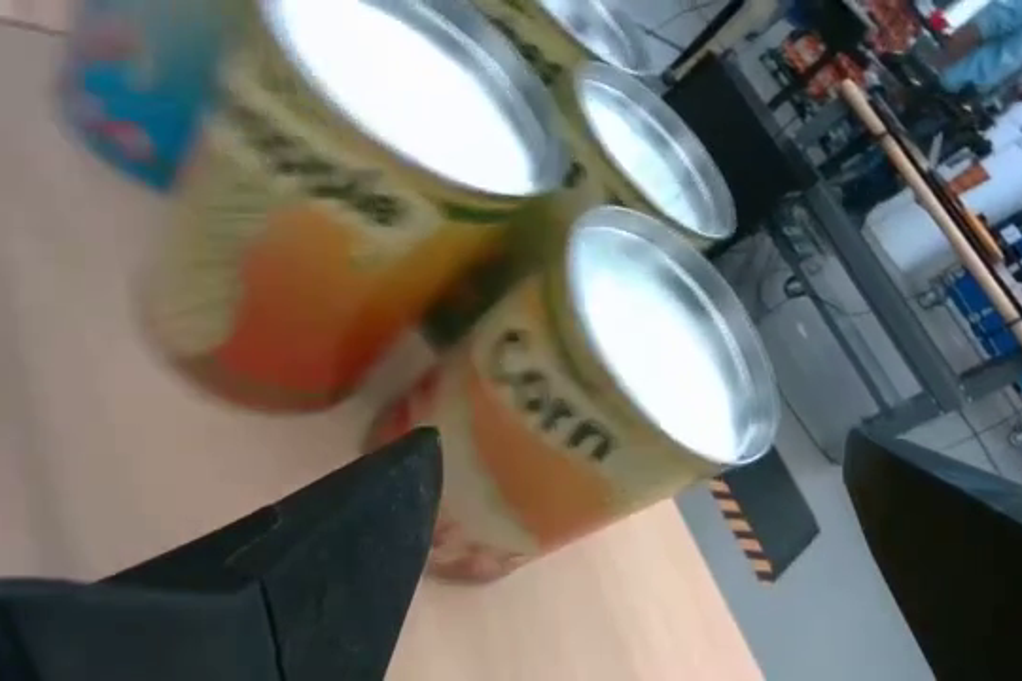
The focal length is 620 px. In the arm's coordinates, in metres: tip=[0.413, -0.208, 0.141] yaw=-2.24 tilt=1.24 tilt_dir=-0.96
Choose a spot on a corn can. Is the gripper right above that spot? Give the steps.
Corn can: pixel (638, 379)
Where the gripper would land: (393, 613)
Error right in the image ≈ 0.002 m
Error up in the image ≈ 0.020 m
Image right, in the arm's axes = (cos(yaw), sin(yaw)) = (cos(-2.24), sin(-2.24)) = (-0.620, -0.784)
Image up, in the arm's axes = (-sin(yaw), cos(yaw)) = (0.784, -0.620)
Move = error right × image right + error up × image up = 0.002 × (-0.620, -0.784) + 0.020 × (0.784, -0.620) = (0.014, -0.014) m
Target = tip + move = (0.413, -0.208) + (0.014, -0.014) = (0.427, -0.222) m
Length of the move = √(0.014² + (-0.014)²) = 0.01980 m
Lined up (within 0.02 m)? 0.01980 < 0.02, so yes
